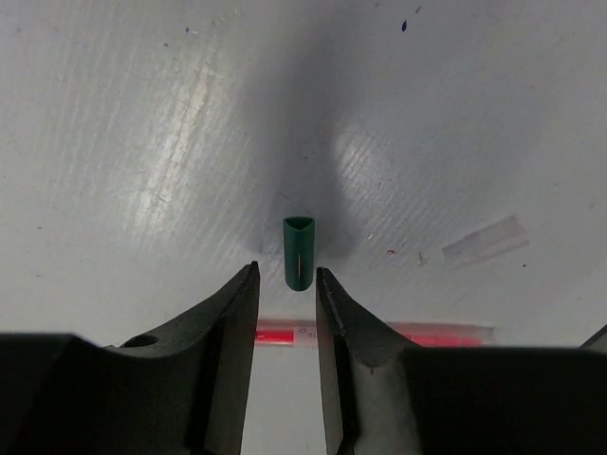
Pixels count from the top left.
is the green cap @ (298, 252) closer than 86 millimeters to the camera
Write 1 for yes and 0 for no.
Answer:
0
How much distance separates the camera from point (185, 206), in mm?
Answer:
149 millimeters.
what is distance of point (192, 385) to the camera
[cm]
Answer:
6.1 centimeters.
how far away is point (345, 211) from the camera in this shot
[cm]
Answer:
15.3 centimeters.
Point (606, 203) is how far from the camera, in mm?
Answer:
155 millimeters.
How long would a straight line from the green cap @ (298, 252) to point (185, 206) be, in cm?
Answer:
4.9 centimeters.
